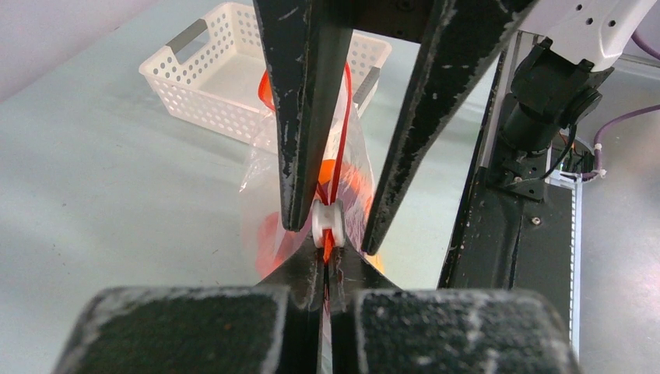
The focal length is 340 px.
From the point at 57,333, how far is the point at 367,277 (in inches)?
15.48

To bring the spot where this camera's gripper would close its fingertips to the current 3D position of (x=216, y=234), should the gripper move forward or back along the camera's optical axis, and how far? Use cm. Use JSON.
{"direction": "forward", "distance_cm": 24.6}

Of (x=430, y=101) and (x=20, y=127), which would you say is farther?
(x=20, y=127)

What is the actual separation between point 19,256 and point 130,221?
0.391 feet

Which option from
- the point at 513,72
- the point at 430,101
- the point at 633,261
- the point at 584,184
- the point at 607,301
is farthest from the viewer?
the point at 513,72

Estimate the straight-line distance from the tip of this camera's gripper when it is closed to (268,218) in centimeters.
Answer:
25.9

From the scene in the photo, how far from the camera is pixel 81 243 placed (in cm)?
38.6

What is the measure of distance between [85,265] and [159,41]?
0.443 metres

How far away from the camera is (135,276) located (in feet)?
1.195

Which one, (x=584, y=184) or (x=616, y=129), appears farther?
(x=616, y=129)

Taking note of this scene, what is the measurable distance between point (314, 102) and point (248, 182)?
1.170 feet

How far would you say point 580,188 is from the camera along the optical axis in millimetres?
434

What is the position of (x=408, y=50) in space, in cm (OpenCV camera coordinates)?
(14.1, -25.2, 61.4)

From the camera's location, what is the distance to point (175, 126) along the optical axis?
1.633 feet

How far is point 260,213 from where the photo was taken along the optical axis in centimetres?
40.8

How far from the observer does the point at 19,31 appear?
52.3 centimetres

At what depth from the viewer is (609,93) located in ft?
1.789

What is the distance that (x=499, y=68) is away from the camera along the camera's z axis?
586 millimetres

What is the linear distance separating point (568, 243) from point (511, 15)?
415 millimetres

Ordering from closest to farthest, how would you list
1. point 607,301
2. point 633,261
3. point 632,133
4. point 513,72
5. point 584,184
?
1. point 607,301
2. point 633,261
3. point 584,184
4. point 632,133
5. point 513,72

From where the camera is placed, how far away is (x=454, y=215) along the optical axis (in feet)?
1.358

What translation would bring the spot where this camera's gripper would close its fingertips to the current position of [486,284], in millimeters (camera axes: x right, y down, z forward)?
(169, 85, 211)

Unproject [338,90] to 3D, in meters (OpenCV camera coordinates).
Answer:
(0.002, -0.034, 0.119)

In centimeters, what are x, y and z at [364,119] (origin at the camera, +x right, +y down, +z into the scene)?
(4.9, -10.3, 50.9)

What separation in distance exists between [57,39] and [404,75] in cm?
60.1

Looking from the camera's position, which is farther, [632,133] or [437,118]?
[632,133]

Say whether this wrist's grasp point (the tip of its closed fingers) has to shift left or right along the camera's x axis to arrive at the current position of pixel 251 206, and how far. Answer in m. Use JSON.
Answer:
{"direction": "left", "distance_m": 0.098}
